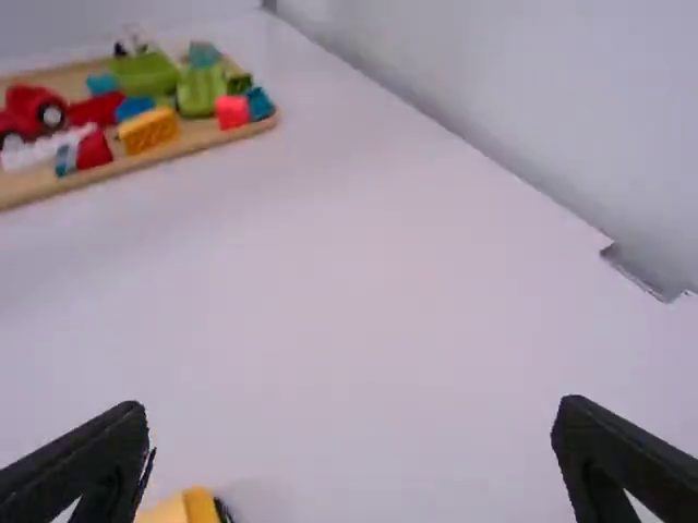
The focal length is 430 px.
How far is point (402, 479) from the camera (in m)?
0.245
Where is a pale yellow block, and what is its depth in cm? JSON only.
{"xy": [170, 507], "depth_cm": 20.1}
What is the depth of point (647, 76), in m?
0.336
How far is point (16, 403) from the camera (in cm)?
27.0
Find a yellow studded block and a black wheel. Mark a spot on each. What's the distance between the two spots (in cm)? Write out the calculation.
Yellow studded block: at (154, 128), depth ≈ 44.6 cm
Black wheel: at (51, 114), depth ≈ 45.2 cm
Difference in the image plane ≈ 11.4 cm
Depth difference = 45.2 - 44.6 = 0.6 cm
Distance = √(difference in the image plane² + depth difference²) = √(11.4² + 0.6²) = 11.4 cm
